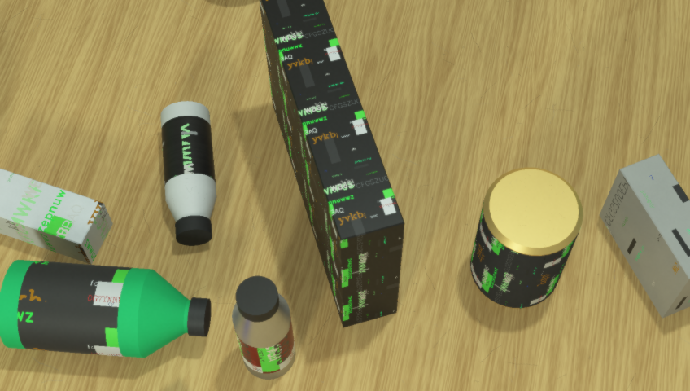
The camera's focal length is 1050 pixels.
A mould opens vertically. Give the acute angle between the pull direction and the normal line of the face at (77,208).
0°.
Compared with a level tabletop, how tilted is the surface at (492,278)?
90°.
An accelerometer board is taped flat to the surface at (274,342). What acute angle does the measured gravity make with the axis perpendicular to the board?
89°.
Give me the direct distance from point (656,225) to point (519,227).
0.115 meters.
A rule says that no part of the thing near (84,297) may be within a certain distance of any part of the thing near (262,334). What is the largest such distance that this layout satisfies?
0.026 meters.
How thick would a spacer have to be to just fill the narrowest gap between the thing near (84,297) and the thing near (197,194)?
0.038 meters.
